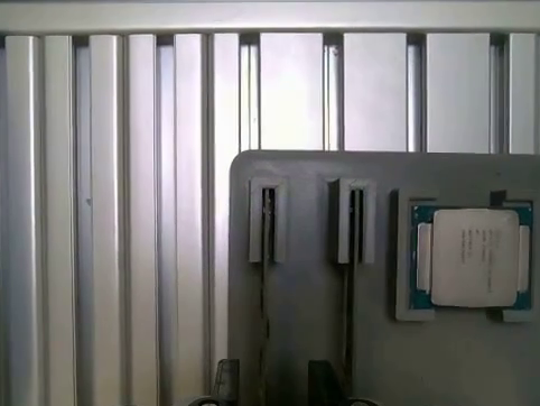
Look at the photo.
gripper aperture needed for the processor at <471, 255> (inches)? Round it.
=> 2 in
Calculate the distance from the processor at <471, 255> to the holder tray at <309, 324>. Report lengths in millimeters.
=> 76 mm
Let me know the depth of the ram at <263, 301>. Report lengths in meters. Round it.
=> 0.20 m
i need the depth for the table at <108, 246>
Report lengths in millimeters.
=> 211 mm
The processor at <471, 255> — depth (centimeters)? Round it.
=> 19 cm
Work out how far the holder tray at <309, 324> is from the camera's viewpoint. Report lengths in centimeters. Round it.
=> 20 cm
